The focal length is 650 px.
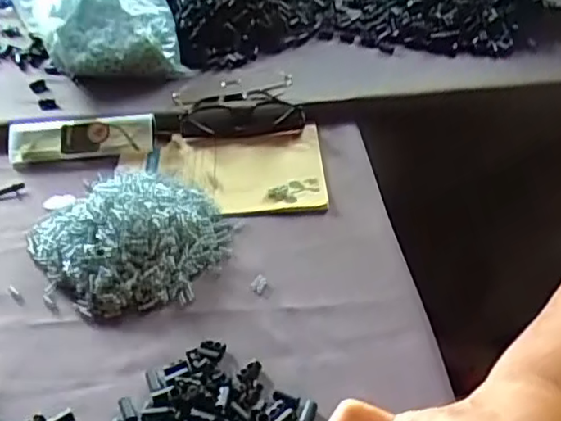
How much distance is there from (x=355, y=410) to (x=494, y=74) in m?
0.550

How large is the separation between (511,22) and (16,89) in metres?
0.622

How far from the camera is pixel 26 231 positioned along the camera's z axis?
1.962ft

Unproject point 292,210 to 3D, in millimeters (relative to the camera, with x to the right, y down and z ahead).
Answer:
(11, 0, 611)

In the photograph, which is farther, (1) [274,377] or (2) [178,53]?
(2) [178,53]

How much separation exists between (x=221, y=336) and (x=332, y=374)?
3.46 inches

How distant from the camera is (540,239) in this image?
832 mm

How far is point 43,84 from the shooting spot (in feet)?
2.563

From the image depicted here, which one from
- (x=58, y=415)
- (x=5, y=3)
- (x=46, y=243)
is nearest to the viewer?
(x=58, y=415)

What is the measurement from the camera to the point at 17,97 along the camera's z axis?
75.8 centimetres

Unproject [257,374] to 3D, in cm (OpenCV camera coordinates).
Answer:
(-1.7, 11.9, 47.0)

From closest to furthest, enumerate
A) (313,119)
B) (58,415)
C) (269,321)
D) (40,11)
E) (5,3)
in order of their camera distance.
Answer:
(58,415)
(269,321)
(313,119)
(40,11)
(5,3)

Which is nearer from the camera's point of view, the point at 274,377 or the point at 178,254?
the point at 274,377

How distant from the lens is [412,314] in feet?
1.646

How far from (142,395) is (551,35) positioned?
0.653m

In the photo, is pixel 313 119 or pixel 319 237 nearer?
pixel 319 237

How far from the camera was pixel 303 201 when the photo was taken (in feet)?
2.023

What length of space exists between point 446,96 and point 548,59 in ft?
0.532

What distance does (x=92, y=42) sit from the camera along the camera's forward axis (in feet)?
2.480

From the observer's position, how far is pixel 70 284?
533 millimetres

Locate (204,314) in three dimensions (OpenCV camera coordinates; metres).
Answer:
(-0.061, 0.082, 0.513)

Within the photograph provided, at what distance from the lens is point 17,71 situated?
81.6cm
